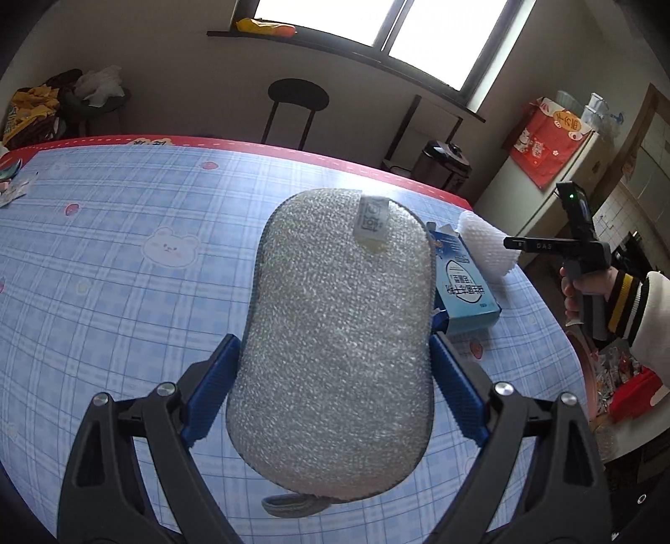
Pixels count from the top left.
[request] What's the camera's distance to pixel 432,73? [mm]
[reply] It's roughly 1118 millimetres from the lens.
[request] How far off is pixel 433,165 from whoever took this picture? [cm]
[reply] 109.7 centimetres or so.
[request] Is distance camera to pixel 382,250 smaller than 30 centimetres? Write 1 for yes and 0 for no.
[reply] 1
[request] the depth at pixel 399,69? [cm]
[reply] It's 104.6 centimetres away.
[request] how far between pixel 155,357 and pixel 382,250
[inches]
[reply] It comes to 7.5 inches.
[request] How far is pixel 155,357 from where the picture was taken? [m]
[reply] Depth: 0.162 metres.
